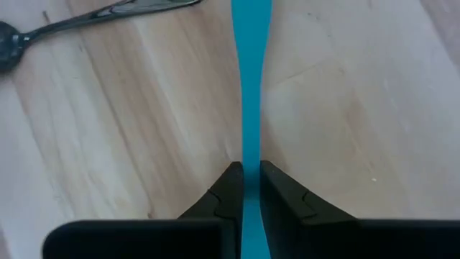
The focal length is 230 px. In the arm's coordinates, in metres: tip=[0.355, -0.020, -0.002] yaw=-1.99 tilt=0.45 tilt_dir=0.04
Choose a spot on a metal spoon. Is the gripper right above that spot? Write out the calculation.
Metal spoon: at (16, 40)
Going straight down, the gripper lands at: (255, 170)
Offset right in the image ≈ -0.140 m
Offset up in the image ≈ 0.076 m
Image right, in the arm's axes = (cos(yaw), sin(yaw)) = (cos(-1.99), sin(-1.99)) = (-0.407, -0.913)
Image up, in the arm's axes = (-sin(yaw), cos(yaw)) = (0.913, -0.407)
Move = offset right × image right + offset up × image up = -0.140 × (-0.407, -0.913) + 0.076 × (0.913, -0.407) = (0.126, 0.097) m
Goal = tip + move = (0.355, -0.020) + (0.126, 0.097) = (0.481, 0.077) m
Distance to move = √(0.126² + 0.097²) = 0.159 m
Lined up (within 0.02 m)? 0.159 ≥ 0.02, so no
